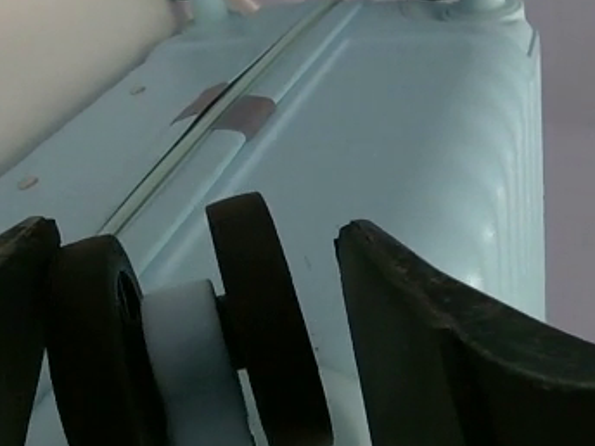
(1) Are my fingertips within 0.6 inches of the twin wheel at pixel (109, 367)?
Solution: No
